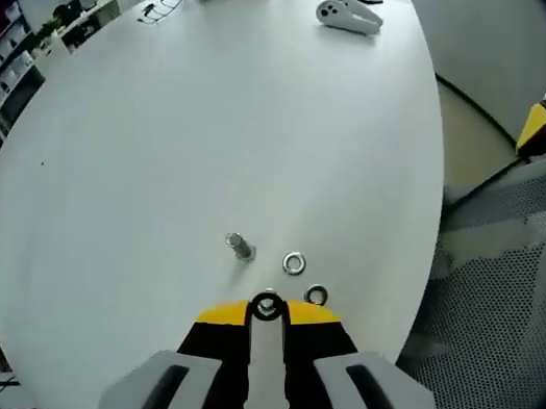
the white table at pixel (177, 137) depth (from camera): 23 centimeters
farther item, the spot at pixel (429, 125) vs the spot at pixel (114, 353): the spot at pixel (429, 125)
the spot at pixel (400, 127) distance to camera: 24 centimeters
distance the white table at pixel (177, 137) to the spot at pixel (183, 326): 20 centimeters
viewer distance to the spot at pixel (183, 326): 16 centimeters
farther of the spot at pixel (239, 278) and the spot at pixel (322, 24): the spot at pixel (322, 24)
